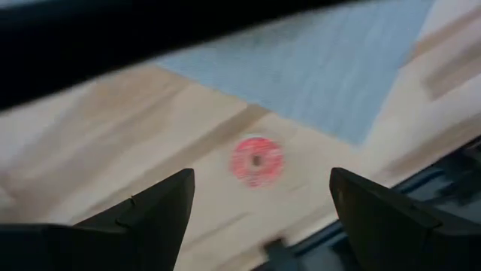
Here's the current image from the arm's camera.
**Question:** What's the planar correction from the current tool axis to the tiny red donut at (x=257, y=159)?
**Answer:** right: 0.1 inches and down: 1.4 inches

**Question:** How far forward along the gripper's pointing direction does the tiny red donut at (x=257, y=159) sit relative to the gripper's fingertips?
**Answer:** around 3.9 inches

